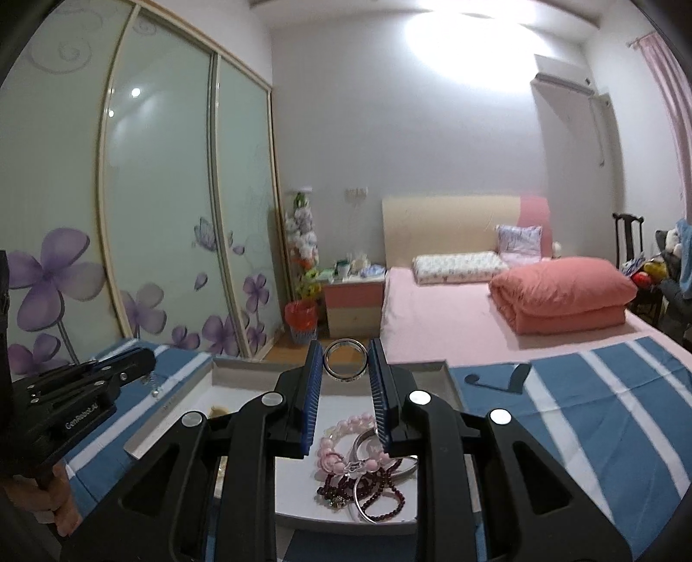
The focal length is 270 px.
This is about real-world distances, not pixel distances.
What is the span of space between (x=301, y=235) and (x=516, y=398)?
1947mm

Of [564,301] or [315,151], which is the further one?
[315,151]

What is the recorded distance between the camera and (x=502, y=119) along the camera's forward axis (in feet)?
5.498

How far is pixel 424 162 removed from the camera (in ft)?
6.294

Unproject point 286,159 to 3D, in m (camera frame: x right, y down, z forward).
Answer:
(-0.518, -1.054, 2.118)

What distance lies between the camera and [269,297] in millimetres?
2020

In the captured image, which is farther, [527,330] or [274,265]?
[274,265]

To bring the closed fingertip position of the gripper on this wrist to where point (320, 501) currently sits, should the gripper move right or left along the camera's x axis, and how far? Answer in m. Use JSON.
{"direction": "left", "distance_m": 0.022}

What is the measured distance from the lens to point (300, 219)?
201.7 cm

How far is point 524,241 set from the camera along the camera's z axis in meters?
1.718

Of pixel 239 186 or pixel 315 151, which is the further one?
pixel 315 151

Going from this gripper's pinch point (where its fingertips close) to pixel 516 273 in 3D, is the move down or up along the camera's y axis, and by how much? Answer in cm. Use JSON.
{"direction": "up", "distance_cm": 6.9}

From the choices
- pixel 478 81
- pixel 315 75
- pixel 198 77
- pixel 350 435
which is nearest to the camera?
pixel 350 435

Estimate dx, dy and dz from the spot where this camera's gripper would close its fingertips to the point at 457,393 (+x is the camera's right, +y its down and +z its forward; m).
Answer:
(0.113, 0.079, 0.110)

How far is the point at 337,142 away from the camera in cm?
201.1

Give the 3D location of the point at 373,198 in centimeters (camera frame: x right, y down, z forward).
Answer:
(21.3, -65.6, 207.0)

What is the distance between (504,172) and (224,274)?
2228 mm

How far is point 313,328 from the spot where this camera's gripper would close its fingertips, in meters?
1.892

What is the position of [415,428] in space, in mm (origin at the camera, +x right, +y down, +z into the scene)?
(21, 44, 70)

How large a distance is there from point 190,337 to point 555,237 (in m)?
2.802

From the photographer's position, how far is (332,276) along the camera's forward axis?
2.031 m

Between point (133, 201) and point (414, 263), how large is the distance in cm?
176.9

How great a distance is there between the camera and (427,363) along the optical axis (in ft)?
0.997

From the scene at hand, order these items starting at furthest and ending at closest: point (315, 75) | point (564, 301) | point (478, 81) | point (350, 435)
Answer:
1. point (315, 75)
2. point (478, 81)
3. point (564, 301)
4. point (350, 435)

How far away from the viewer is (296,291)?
2.154m

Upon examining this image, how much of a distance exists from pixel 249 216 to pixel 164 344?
1.092m

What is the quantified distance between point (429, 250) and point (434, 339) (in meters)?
1.133
